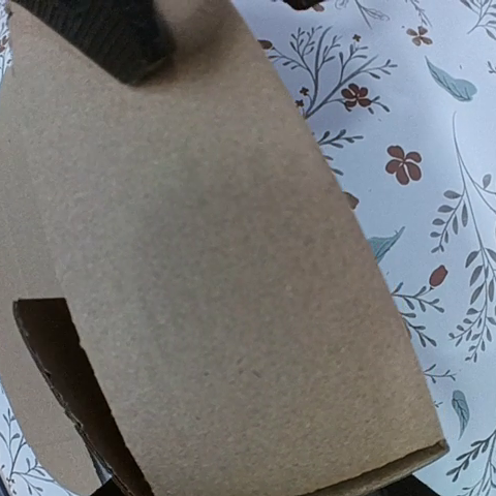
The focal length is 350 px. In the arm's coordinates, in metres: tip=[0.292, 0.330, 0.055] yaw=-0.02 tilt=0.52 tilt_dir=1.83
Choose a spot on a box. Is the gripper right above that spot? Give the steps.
Box: at (185, 268)
Going straight down, the gripper lands at: (275, 380)
Gap right in the picture: about -0.003 m
Gap up in the picture: about 0.046 m
Picture right, in the arm's axes = (cos(yaw), sin(yaw)) = (cos(-0.02), sin(-0.02)) = (1.000, -0.020)
Picture up, in the arm's axes = (-sin(yaw), cos(yaw)) = (0.020, 1.000)
Move = gap right * picture right + gap up * picture up = -0.003 * (1.000, -0.020) + 0.046 * (0.020, 1.000) = (-0.002, 0.046) m
Goal = tip + move = (0.292, 0.330) + (-0.002, 0.046) = (0.290, 0.376) m
Distance to move = sqrt((-0.002)^2 + 0.046^2) = 0.046 m
Lined up (within 0.02 m)? 0.046 >= 0.02, so no
